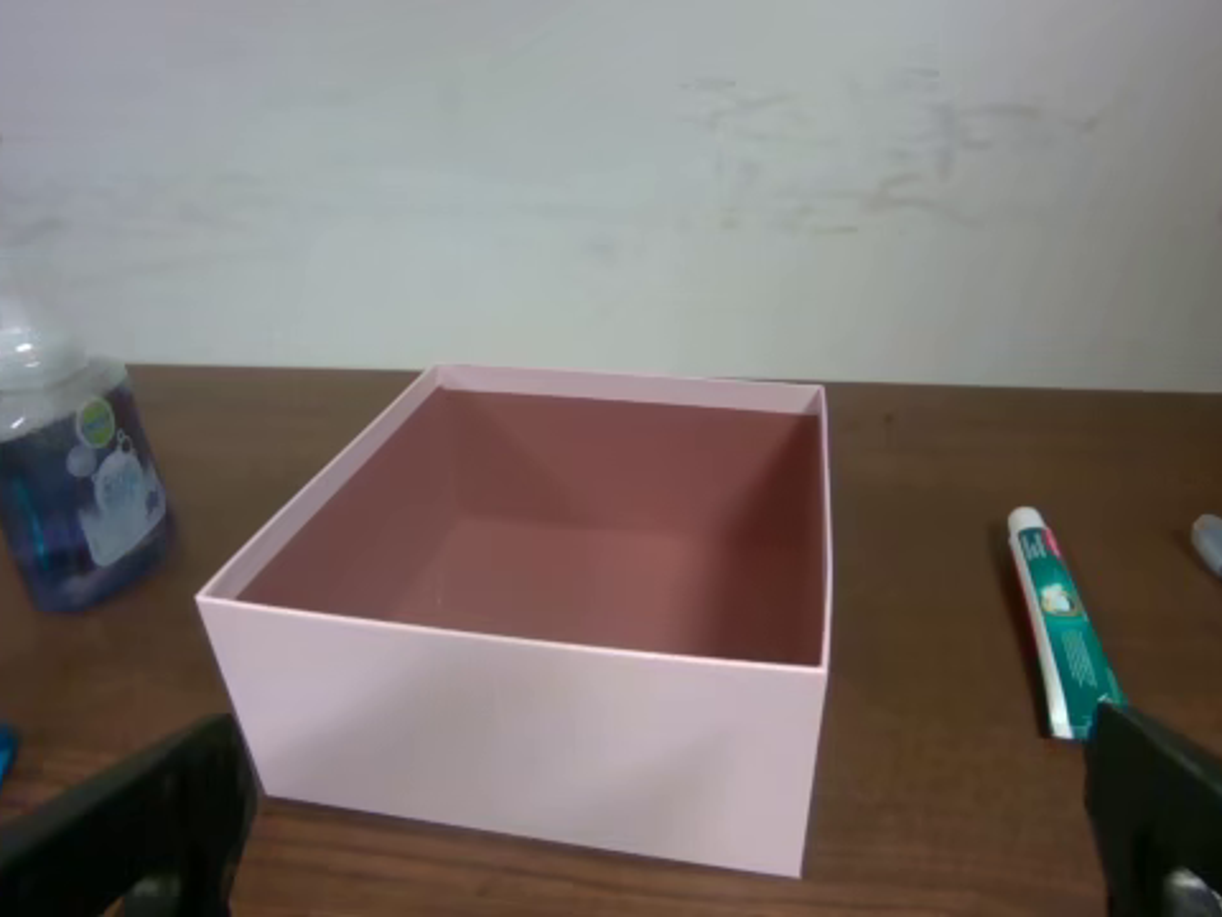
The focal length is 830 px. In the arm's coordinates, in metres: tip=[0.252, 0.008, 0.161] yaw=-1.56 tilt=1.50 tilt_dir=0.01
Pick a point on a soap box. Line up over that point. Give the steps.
Soap box: pixel (497, 599)
Going straight down, the gripper lands: below the image
Error right in the image ≈ -0.074 m
Error up in the image ≈ 0.250 m
Image right, in the arm's axes = (cos(yaw), sin(yaw)) = (cos(-1.56), sin(-1.56)) = (0.011, -1.000)
Image up, in the arm's axes = (-sin(yaw), cos(yaw)) = (1.000, 0.011)
Move = error right × image right + error up × image up = -0.074 × (0.011, -1.000) + 0.250 × (1.000, 0.011) = (0.249, 0.077) m
New position = tip + move = (0.252, 0.008) + (0.249, 0.077) = (0.501, 0.085) m
Distance to move = √(0.249² + 0.077²) = 0.261 m
Lined up already (within 0.02 m)? 0.261 ≥ 0.02, so no
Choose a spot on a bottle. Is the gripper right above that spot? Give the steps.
Bottle: pixel (47, 419)
Going straight down, the gripper lands: below the image
Error right in the image ≈ -0.265 m
Error up in the image ≈ 0.255 m
Image right, in the arm's axes = (cos(yaw), sin(yaw)) = (cos(-1.56), sin(-1.56)) = (0.011, -1.000)
Image up, in the arm's axes = (-sin(yaw), cos(yaw)) = (1.000, 0.011)
Move = error right × image right + error up × image up = -0.265 × (0.011, -1.000) + 0.255 × (1.000, 0.011) = (0.252, 0.268) m
New position = tip + move = (0.252, 0.008) + (0.252, 0.268) = (0.504, 0.276) m
Distance to move = √(0.252² + 0.268²) = 0.368 m
Lined up (within 0.02 m)? 0.368 ≥ 0.02, so no
